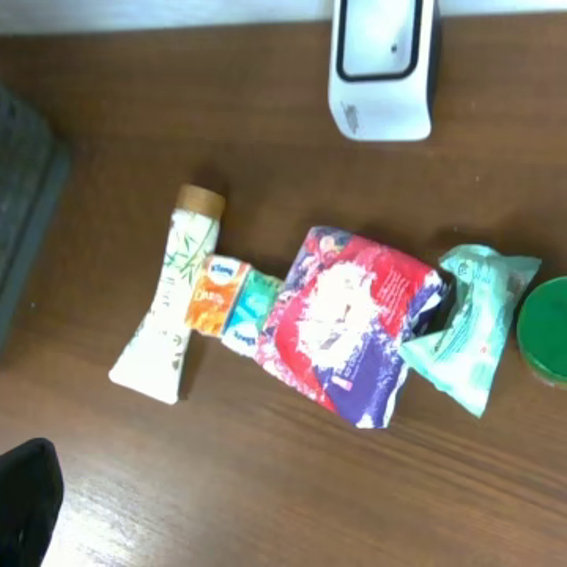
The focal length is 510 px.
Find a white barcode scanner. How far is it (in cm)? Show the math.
Pixel: (386, 30)
Opposite edges: (331, 70), (435, 70)
Size in pixels = 435 - 331 = 104 px
Real size ≈ 9.1 cm
Distance = focal length * real size / size in pixels = 510 * 9.1 / 104 = 44.6 cm
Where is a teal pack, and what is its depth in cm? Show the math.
Pixel: (452, 355)
Opposite edges: (438, 388), (491, 250)
Size in pixels = sqrt((491 - 438)^2 + (388 - 250)^2) = 148 px
Real size ≈ 11.3 cm
Distance = focal length * real size / size in pixels = 510 * 11.3 / 148 = 38.9 cm
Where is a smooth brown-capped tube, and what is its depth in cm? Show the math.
Pixel: (200, 202)
Opposite edges: (178, 194), (225, 208)
Size in pixels = sqrt((225 - 178)^2 + (208 - 194)^2) = 49 px
Real size ≈ 4.8 cm
Distance = focal length * real size / size in pixels = 510 * 4.8 / 49 = 50.0 cm
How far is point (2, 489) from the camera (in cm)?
7.8
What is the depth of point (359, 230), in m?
0.48
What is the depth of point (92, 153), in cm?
65.8
